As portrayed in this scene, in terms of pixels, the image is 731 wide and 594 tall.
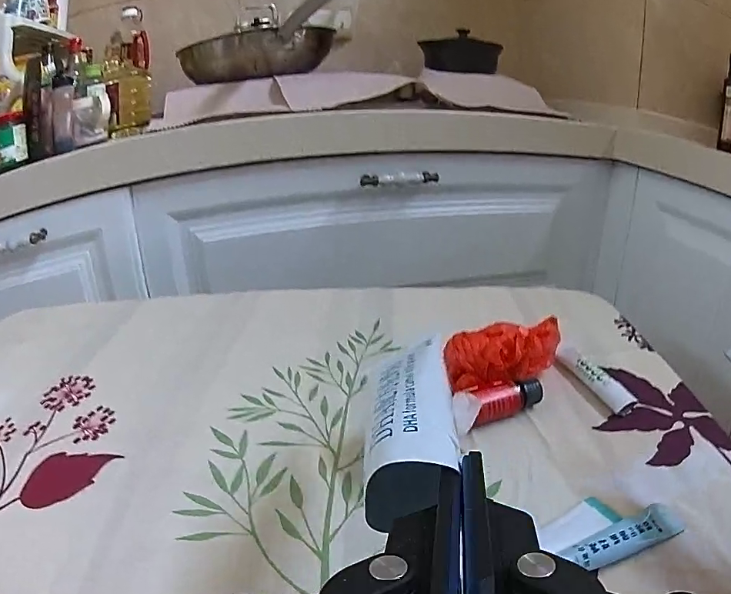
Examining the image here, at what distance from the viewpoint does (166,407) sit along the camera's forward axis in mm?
321

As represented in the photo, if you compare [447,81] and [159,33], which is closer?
[447,81]

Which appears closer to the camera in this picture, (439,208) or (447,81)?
(439,208)

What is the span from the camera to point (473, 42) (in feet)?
2.906

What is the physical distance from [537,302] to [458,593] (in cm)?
42.6

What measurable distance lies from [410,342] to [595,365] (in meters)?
0.155

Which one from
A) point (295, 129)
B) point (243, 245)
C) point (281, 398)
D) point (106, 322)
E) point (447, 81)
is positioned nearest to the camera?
point (281, 398)

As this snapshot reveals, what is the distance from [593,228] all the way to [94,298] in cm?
87.4

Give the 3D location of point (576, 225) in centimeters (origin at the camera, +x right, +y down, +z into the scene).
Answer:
(38.6, -14.2, 81.0)

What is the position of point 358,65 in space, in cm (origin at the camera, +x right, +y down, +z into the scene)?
(-4.1, -60.2, 113.0)

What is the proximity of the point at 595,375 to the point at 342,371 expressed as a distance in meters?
0.190

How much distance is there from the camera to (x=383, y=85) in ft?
2.287

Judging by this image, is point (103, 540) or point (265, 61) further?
point (265, 61)

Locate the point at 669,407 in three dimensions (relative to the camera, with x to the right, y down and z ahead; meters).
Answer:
(0.219, 0.077, 0.284)

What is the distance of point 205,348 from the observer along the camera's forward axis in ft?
1.316

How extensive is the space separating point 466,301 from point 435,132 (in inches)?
12.59

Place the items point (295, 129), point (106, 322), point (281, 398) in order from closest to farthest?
point (281, 398)
point (106, 322)
point (295, 129)

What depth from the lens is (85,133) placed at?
2.196 feet

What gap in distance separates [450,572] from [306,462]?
20.3 cm

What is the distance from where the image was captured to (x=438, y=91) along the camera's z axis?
699 mm

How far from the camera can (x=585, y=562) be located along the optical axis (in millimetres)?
169

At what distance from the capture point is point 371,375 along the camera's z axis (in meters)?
0.347

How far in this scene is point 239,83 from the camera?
30.02 inches
